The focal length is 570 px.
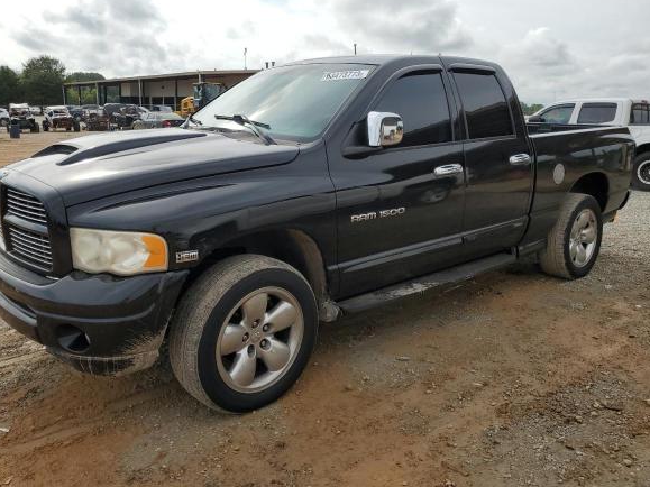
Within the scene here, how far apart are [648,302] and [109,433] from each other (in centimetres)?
426

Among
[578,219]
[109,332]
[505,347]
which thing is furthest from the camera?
[578,219]

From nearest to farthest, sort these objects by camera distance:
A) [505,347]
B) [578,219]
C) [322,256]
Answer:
[322,256]
[505,347]
[578,219]

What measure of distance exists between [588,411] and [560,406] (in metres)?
0.14

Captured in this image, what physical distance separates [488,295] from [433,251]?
131 centimetres

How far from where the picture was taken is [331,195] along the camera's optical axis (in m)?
3.18

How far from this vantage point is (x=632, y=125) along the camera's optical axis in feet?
37.0

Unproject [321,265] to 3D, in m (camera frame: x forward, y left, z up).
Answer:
(3.28, 0.02, -0.13)

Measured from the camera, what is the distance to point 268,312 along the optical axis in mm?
2989

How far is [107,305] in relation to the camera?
2.47m

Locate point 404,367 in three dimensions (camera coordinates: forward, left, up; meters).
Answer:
(3.58, -0.50, -0.77)

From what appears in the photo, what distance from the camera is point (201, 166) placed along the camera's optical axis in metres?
2.83

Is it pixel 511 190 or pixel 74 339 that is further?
pixel 511 190

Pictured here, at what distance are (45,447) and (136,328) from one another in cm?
81

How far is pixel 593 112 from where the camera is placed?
11049mm

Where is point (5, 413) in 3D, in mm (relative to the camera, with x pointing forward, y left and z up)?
(3009, 1701, -904)

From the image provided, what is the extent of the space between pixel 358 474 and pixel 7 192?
89.5 inches

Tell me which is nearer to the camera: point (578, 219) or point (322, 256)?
point (322, 256)

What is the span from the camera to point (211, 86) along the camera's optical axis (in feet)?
103

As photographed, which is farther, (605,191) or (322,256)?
(605,191)

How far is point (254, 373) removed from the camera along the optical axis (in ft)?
9.72

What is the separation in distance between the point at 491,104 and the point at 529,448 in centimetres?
259

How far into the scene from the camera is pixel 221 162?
2901mm
